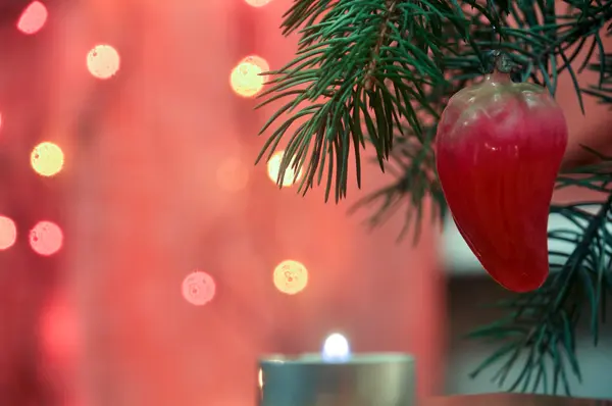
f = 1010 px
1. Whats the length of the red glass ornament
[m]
0.070 m
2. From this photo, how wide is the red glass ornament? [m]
0.037 m
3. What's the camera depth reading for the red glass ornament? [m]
0.320 m
